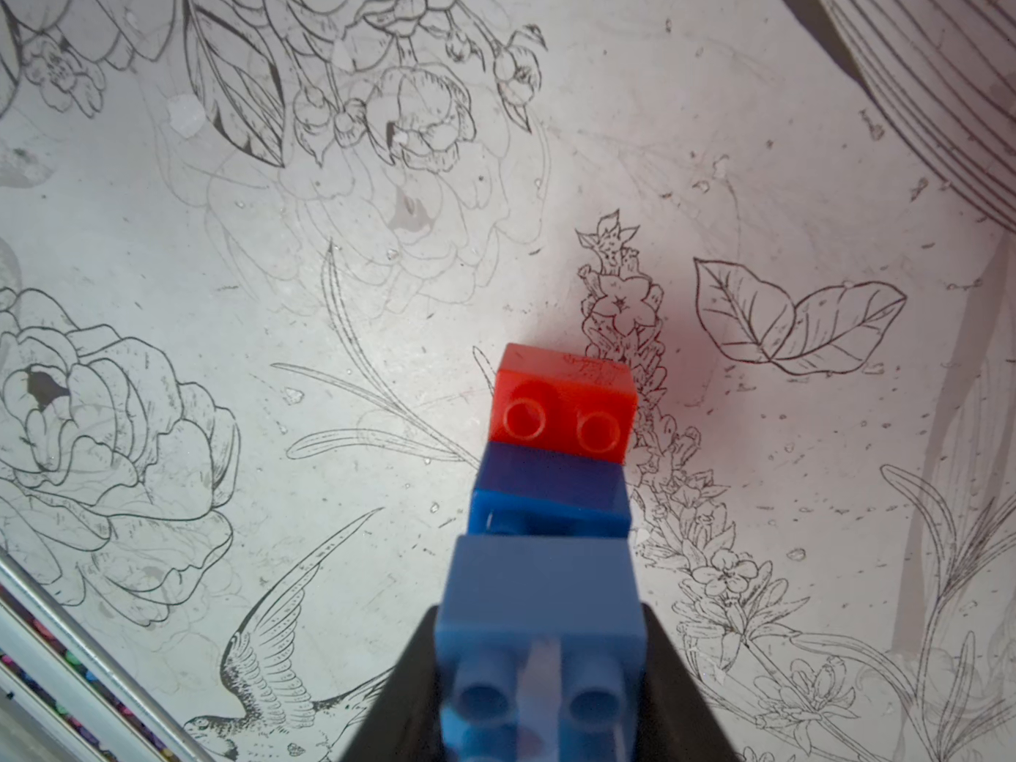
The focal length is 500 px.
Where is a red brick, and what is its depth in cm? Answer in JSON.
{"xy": [562, 411], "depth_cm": 10.9}
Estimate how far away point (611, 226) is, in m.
0.15
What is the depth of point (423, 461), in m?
0.18
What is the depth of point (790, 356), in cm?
16.2
